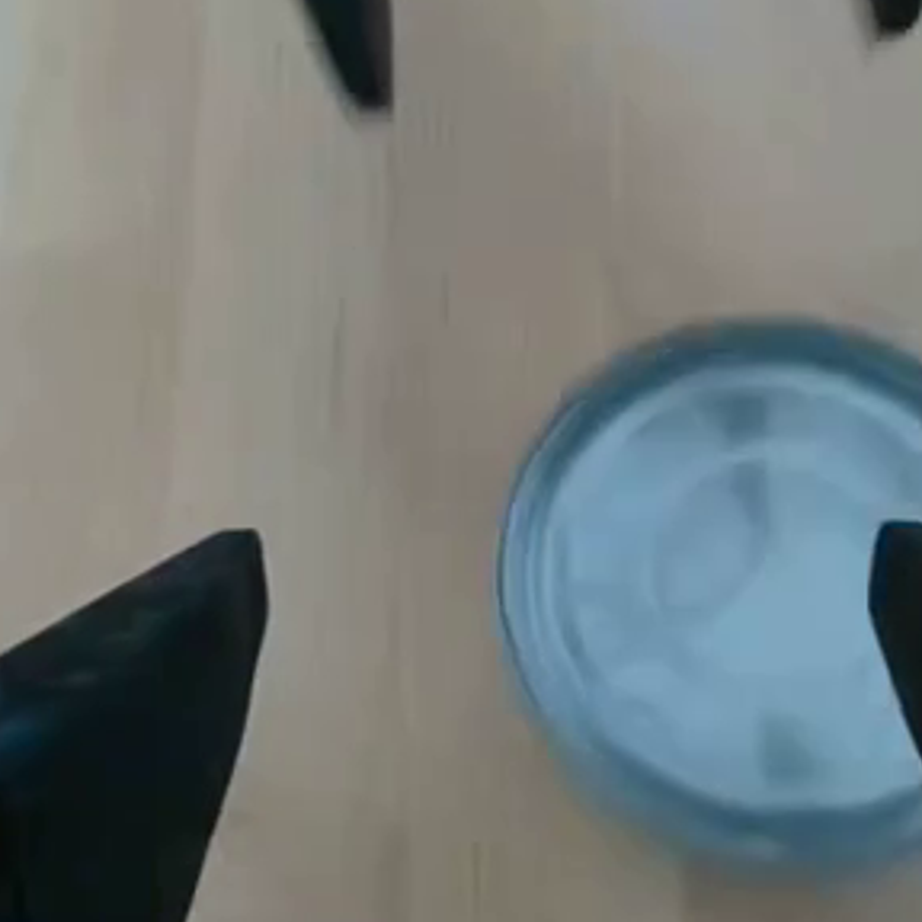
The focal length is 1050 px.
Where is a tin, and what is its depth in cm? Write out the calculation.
Location: (779, 590)
Edge pixels: (650, 832), (871, 342)
Size in the image = √((871 - 650)² + (832 - 342)²) = 538 px
Real size ≈ 9.8 cm
Depth = focal length · real size / size in the image = 1050 · 9.8 / 538 = 19.1 cm
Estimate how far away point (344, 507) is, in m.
0.203
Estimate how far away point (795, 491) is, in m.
0.190
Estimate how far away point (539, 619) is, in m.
0.188
